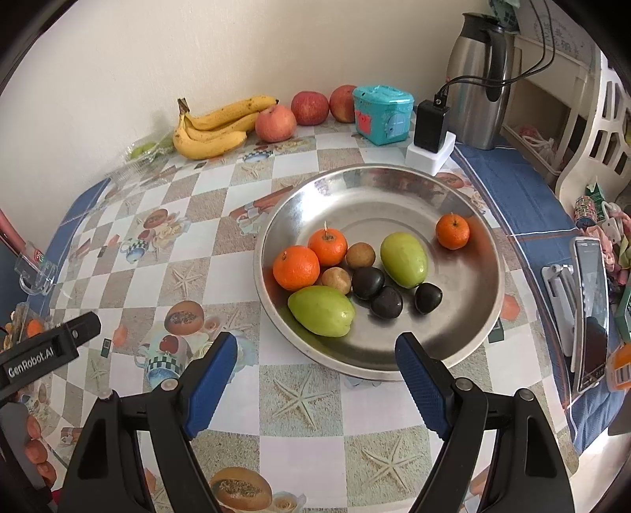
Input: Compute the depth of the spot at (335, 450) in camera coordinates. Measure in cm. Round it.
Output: ~15cm
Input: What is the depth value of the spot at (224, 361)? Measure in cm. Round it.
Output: ~10cm
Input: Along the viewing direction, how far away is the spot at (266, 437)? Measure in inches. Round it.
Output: ~6in
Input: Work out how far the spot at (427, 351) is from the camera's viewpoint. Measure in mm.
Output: ~171mm
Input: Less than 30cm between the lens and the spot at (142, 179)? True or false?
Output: false
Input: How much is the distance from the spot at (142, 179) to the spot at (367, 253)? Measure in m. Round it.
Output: ~0.51m
